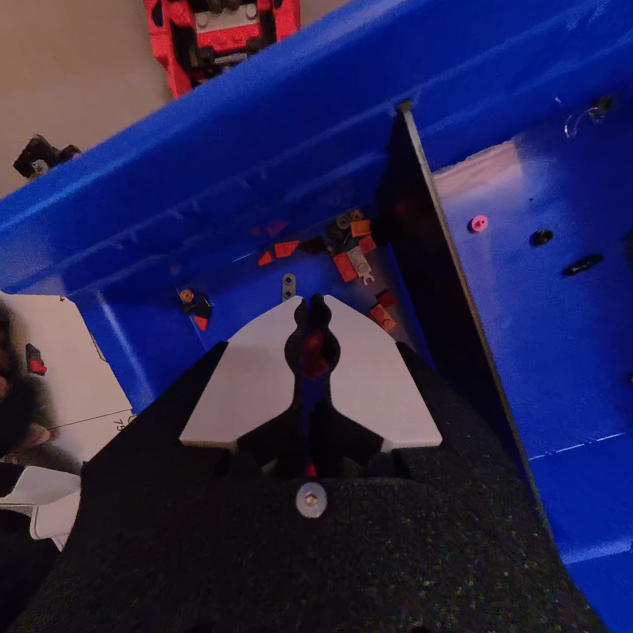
(1) From where the camera is, is point x=540, y=55 the more distant one compared to point x=621, y=351?
Solution: No
(2) From where the camera stands, is point x=564, y=438 or point x=214, y=487 closer?
Solution: Point x=214, y=487
(3) Compute the depth of point x=488, y=364 in camera coordinates. I need it in cm. A rough figure will do.
Solution: 8 centimetres
(4) Compute the depth of point x=75, y=333 in camera coordinates. I need it in cm. A rough figure will do.
Solution: 18 centimetres
(5) Depth to point x=502, y=305, please. I need it in cm. A rough figure will do.
Solution: 15 centimetres
